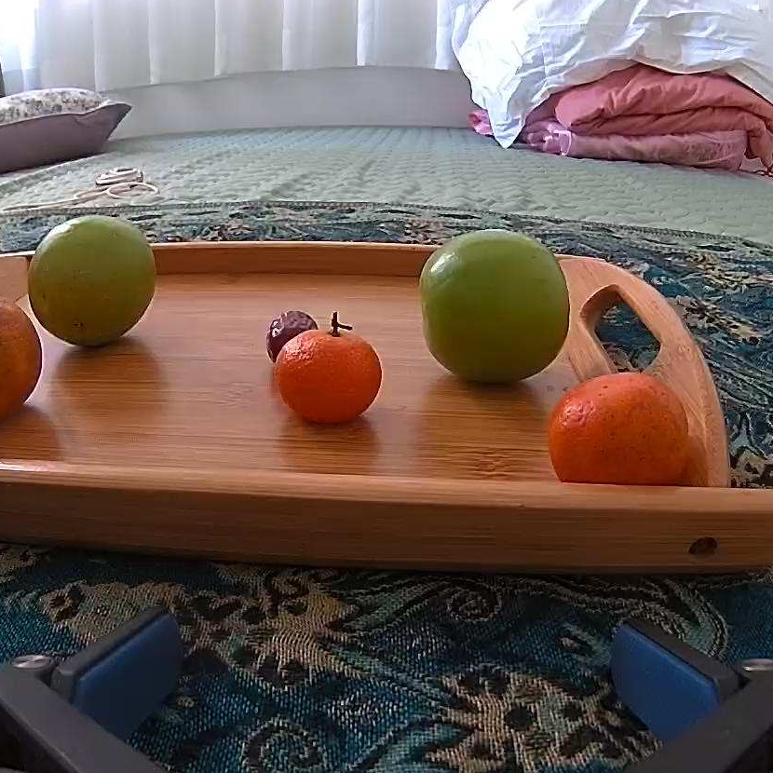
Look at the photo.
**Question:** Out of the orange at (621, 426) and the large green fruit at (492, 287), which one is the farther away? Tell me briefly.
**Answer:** the large green fruit

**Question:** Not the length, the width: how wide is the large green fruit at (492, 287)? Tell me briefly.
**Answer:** Maybe 53 millimeters.

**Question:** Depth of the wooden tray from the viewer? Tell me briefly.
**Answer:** Somewhere near 226 millimeters.

